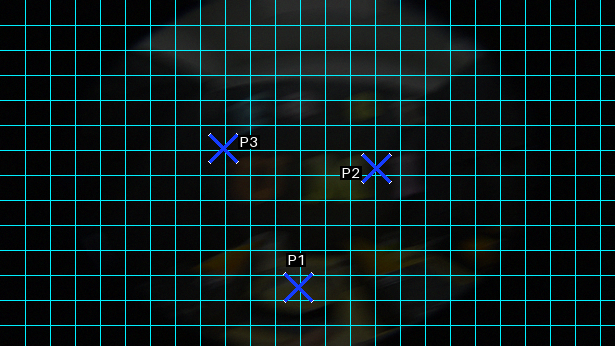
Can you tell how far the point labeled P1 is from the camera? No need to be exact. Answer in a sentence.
The depth at the point labeled P1 is 38 cm.

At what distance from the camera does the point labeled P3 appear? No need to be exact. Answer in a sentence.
The point labeled P3 appears at a camera distance of 87 cm.

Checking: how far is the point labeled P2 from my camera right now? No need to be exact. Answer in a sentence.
From the look of it, the point labeled P2 is 86 cm from the camera.

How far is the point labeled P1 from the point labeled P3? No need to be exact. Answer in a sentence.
A string stretched from the point labeled P1 to the point labeled P3 would measure 94 cm.

